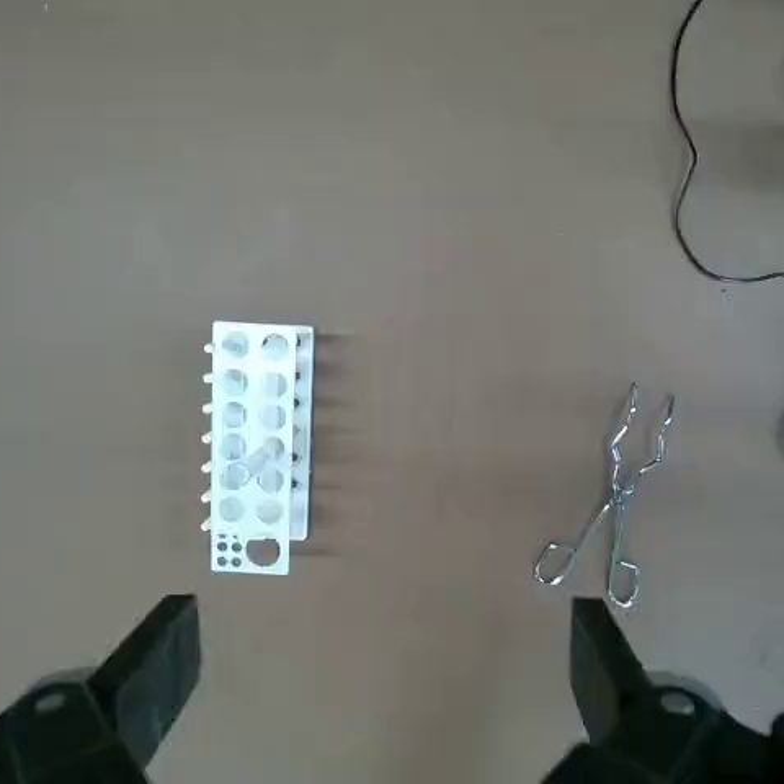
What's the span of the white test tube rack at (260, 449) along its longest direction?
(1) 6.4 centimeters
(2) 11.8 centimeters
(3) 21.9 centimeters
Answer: 3
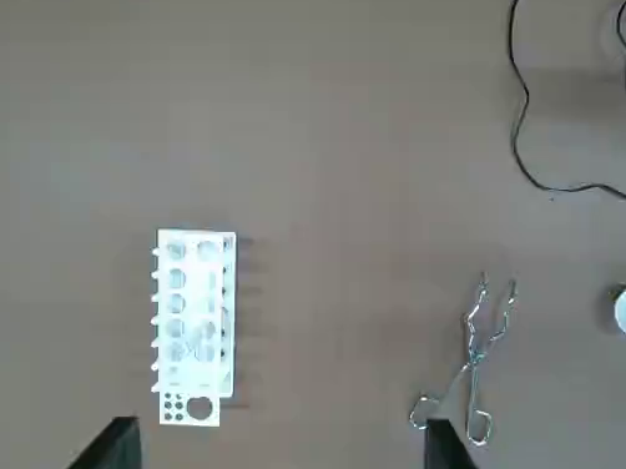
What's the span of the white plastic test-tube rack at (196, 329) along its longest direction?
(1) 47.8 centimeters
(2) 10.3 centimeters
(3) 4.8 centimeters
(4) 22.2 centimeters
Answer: 4
